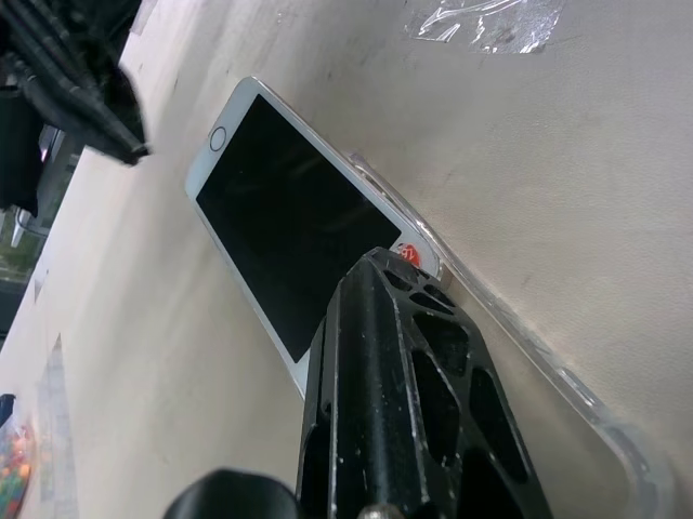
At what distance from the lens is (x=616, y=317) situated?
0.259 feet

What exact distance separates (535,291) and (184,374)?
151 millimetres

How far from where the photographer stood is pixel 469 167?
0.108m

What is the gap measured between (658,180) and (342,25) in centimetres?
12.7

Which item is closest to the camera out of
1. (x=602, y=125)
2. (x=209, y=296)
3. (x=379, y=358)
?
(x=379, y=358)

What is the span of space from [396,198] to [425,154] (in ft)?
0.048

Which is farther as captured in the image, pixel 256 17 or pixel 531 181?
pixel 256 17

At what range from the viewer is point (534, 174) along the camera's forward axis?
0.315 feet

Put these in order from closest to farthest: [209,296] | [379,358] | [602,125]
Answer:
[379,358]
[602,125]
[209,296]

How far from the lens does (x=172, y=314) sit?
206mm

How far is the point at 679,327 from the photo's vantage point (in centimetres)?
7.2

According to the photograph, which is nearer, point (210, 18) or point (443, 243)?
point (443, 243)

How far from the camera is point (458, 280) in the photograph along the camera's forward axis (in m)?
0.103

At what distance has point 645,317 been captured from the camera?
0.076 meters

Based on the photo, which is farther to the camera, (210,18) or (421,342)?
(210,18)

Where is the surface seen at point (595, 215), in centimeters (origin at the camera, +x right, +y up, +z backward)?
(5.0, 0.9, -8.6)

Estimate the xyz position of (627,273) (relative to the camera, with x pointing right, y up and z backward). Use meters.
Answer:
(0.053, -0.002, -0.079)

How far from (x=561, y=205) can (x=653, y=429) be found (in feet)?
0.148

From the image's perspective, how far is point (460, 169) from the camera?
0.359 ft

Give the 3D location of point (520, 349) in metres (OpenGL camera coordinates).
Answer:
(0.036, -0.019, -0.089)

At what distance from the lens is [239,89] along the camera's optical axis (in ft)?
0.635

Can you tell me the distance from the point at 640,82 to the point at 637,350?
0.175 feet

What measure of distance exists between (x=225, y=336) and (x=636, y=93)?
0.479 ft
